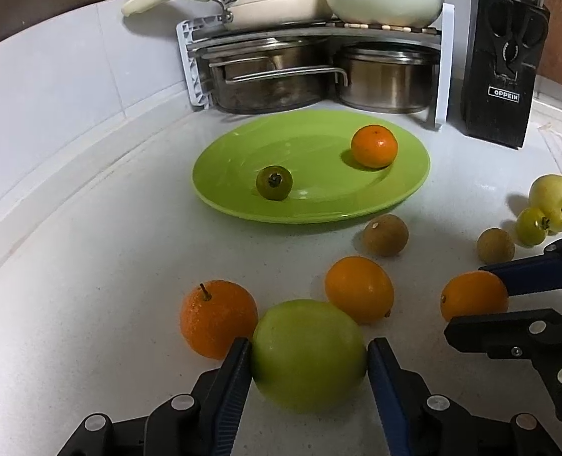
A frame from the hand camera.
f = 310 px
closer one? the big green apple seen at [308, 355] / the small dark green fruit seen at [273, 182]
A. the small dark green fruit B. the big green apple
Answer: B
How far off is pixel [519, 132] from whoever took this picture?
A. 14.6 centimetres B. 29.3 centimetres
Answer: B
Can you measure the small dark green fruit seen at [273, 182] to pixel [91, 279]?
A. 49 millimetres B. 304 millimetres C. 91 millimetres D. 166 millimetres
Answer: D
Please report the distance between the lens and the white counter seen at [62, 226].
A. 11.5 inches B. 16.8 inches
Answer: A
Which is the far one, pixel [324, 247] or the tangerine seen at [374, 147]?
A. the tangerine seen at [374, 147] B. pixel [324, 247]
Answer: A
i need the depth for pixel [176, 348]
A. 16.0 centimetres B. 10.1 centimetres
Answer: A
